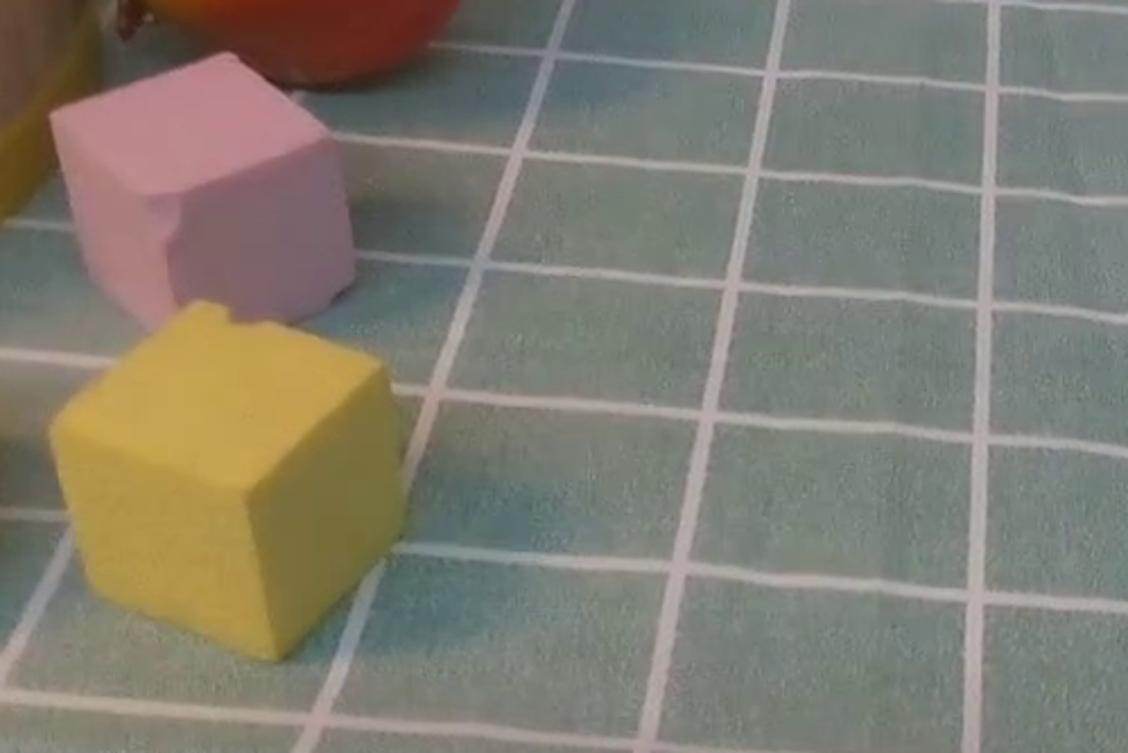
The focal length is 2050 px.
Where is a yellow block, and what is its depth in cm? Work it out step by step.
Position in the image: (224, 446)
Edge pixels: (61, 411), (395, 538)
Size in the image = sqrt((395 - 61)**2 + (538 - 411)**2) = 357 px
Physical size ~ 5.3 cm
Distance from the camera = focal length * physical size / size in the image = 2050 * 5.3 / 357 = 30.4 cm
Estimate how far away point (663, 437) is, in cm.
35.4
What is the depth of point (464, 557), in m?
0.329
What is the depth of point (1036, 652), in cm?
31.9
